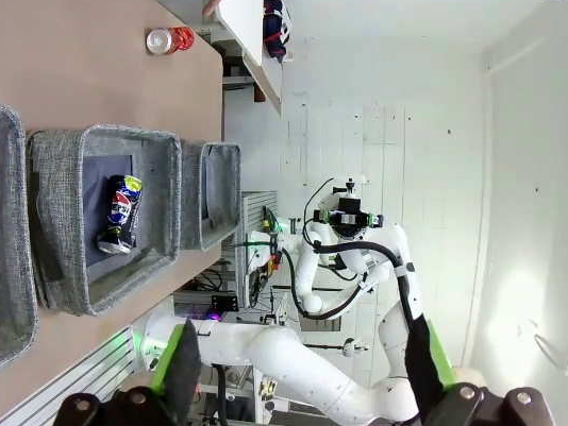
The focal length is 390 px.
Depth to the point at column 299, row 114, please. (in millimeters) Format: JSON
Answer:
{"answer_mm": 3484}
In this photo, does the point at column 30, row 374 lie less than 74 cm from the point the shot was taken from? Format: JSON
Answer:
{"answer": true}
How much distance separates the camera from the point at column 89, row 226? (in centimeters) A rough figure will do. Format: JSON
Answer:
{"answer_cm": 50}
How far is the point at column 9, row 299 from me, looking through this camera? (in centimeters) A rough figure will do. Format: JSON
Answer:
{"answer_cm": 31}
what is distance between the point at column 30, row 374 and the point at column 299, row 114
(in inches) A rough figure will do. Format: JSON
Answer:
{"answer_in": 131}
